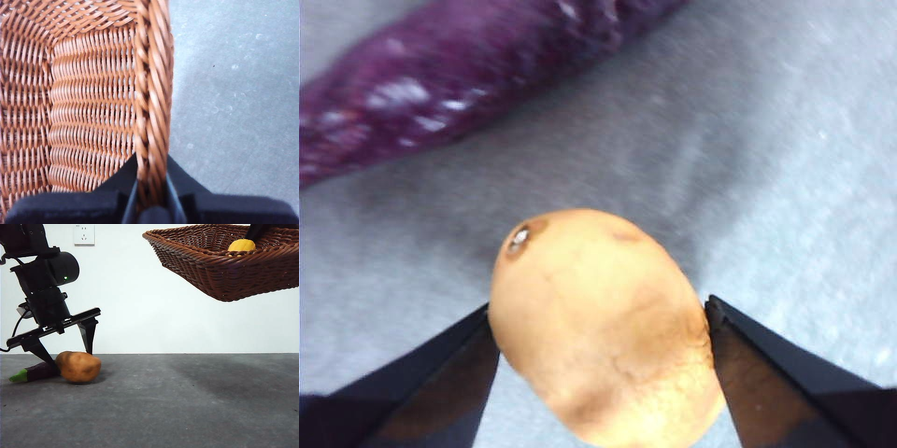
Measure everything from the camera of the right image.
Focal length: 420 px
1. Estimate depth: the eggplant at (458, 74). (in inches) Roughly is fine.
4 inches
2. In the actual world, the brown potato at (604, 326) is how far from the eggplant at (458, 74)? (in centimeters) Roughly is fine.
7 centimeters
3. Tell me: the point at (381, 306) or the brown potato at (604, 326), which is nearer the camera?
the brown potato at (604, 326)
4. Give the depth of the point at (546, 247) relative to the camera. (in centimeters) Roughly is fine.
11 centimeters
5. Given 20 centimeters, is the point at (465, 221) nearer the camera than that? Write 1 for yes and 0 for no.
1
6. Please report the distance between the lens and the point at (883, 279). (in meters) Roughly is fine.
0.24 meters
